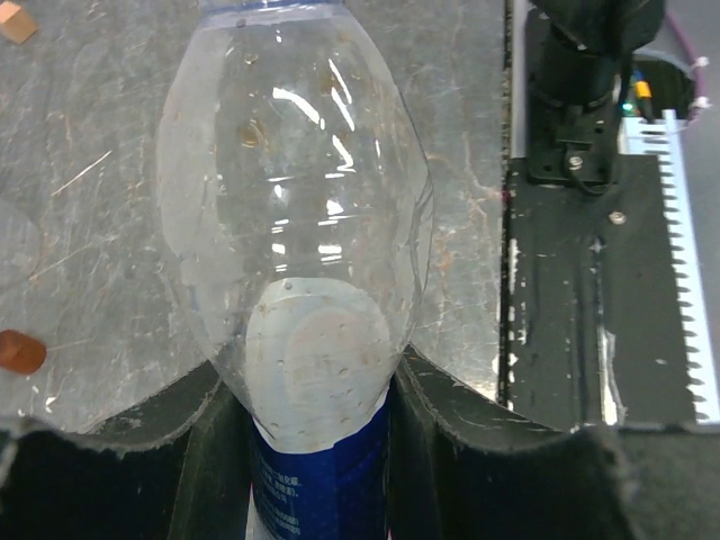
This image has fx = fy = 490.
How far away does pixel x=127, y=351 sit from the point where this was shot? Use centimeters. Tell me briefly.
From the lens, pixel x=127, y=351 is about 36.8 cm away.
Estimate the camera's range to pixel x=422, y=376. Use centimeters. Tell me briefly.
Pixel x=422, y=376 sits 10.0 cm from the camera.
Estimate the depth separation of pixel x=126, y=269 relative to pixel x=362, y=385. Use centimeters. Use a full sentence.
The depth gap between pixel x=362, y=385 and the farther pixel x=126, y=269 is 31.3 cm.
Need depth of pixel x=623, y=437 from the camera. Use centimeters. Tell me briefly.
The picture puts pixel x=623, y=437 at a depth of 3.5 cm.
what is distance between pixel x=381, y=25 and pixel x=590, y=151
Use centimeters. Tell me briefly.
Pixel x=381, y=25 and pixel x=590, y=151 sit about 24.5 cm from each other.
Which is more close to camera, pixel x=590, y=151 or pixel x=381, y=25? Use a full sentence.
Comparing pixel x=590, y=151 with pixel x=381, y=25, the nearer to the camera is pixel x=590, y=151.
